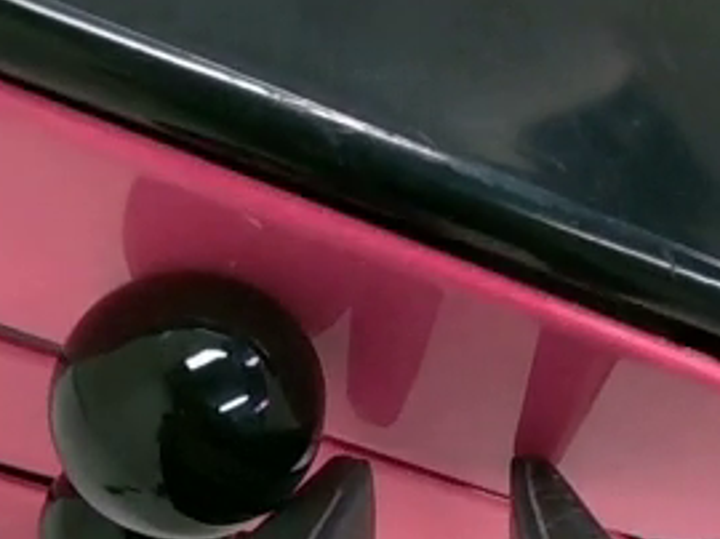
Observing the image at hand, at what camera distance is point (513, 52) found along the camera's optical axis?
119 mm

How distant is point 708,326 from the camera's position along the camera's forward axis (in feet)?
0.367

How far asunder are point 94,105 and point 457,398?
0.055m

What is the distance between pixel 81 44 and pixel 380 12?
0.103 feet

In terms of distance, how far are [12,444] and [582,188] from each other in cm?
11.7

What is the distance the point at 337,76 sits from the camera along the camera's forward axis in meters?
0.110

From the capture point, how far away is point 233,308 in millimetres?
117

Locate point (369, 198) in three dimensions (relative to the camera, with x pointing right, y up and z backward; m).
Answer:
(0.001, 0.007, -0.108)

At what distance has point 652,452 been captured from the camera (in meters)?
0.130

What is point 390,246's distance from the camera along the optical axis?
0.111 metres

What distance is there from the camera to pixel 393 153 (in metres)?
0.107

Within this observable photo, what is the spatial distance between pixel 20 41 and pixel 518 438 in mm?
75

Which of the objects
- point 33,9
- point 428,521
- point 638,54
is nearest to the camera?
point 33,9

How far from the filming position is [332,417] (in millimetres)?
143

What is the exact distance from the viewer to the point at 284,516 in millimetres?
116

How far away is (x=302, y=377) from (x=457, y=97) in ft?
0.118

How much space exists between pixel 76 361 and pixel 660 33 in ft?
0.259

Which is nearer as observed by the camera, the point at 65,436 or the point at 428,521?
the point at 65,436

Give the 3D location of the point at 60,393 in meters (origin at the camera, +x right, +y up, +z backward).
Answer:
(-0.033, -0.014, -0.120)

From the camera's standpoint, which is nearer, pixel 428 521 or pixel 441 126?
pixel 441 126

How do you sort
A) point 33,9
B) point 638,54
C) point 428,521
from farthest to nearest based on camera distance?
point 428,521
point 638,54
point 33,9

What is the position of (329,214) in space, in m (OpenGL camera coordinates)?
(-0.003, 0.006, -0.111)

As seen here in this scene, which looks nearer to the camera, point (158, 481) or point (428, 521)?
point (158, 481)
